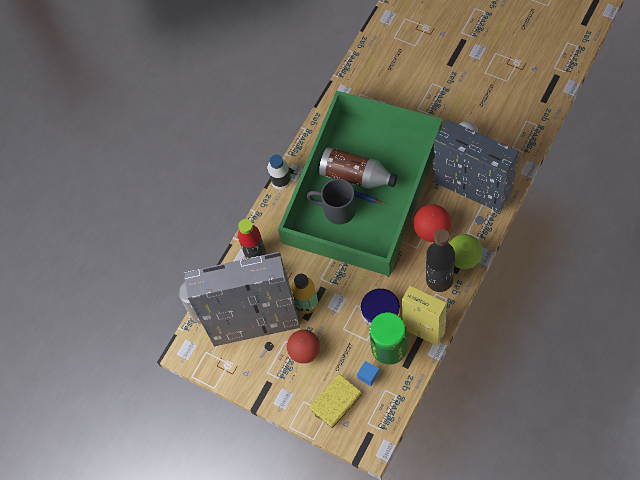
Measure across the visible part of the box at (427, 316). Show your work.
Actual size ≈ 9.7 cm
Opposite edges: (402, 304), (444, 325)
Size in pixels = √((444 − 402)² + (325 − 304)²) = 47 px
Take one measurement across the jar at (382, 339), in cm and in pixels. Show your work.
Actual size ≈ 7.4 cm
Opposite edges: (370, 339), (406, 339)
Size in pixels = 406 − 370 = 36 px
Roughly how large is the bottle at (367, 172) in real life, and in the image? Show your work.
Actual size ≈ 17.6 cm
Opposite edges: (321, 159), (395, 181)
Size in pixels = √((395 − 321)² + (181 − 159)²) = 77 px
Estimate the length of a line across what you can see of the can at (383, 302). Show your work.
Actual size ≈ 8.3 cm
Opposite edges: (361, 311), (397, 298)
Size in pixels = √((397 − 361)² + (311 − 298)²) = 38 px
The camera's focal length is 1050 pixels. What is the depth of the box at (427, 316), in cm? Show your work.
Depth = focal length × actual size / size in pixels = 1050 × 9.7 / 47 = 216.7 cm
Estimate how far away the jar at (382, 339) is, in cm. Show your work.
Depth = focal length × actual size / size in pixels = 1050 × 7.4 / 36 = 215.8 cm
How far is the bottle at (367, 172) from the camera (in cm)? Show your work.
Depth = focal length × actual size / size in pixels = 1050 × 17.6 / 77 = 240.0 cm
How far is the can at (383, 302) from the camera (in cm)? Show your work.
Depth = focal length × actual size / size in pixels = 1050 × 8.3 / 38 = 229.3 cm
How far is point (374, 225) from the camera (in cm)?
238.3
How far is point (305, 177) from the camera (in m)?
2.384
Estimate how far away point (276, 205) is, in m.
2.429
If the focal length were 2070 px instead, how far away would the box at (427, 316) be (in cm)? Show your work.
Depth = focal length × actual size / size in pixels = 2070 × 9.7 / 47 = 427.2 cm
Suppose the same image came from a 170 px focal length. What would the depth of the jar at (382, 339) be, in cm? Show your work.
Depth = focal length × actual size / size in pixels = 170 × 7.4 / 36 = 34.9 cm
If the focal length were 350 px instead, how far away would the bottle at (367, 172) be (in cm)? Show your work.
Depth = focal length × actual size / size in pixels = 350 × 17.6 / 77 = 80.0 cm
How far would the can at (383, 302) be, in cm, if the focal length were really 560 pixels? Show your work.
Depth = focal length × actual size / size in pixels = 560 × 8.3 / 38 = 122.3 cm
